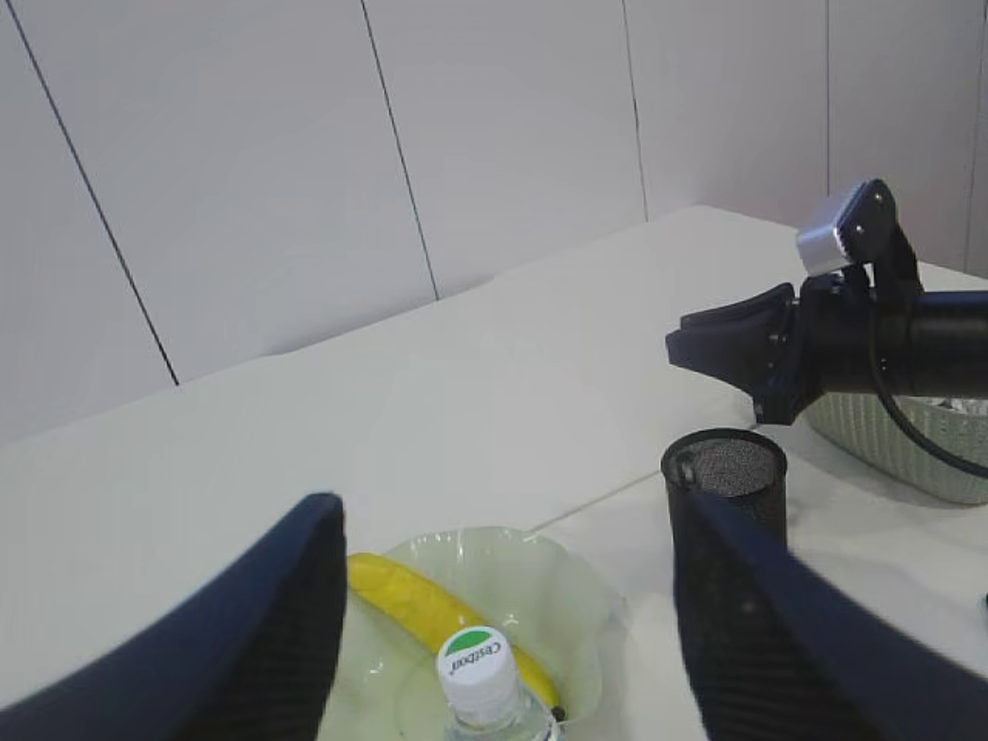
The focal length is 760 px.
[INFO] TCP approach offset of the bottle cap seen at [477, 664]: 145 millimetres
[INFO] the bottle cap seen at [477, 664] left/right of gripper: left
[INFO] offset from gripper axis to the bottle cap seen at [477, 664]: left: 10 millimetres / down: 163 millimetres
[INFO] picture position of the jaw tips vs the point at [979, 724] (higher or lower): higher
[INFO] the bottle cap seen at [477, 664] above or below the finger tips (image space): below
